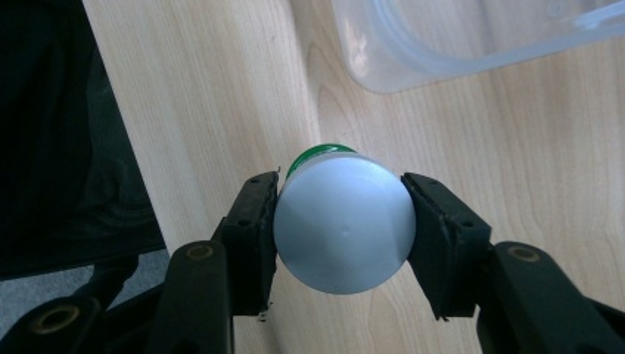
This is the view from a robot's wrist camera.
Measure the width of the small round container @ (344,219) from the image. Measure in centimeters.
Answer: That'd be about 4.0cm.
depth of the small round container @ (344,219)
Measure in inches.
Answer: Roughly 3.4in.
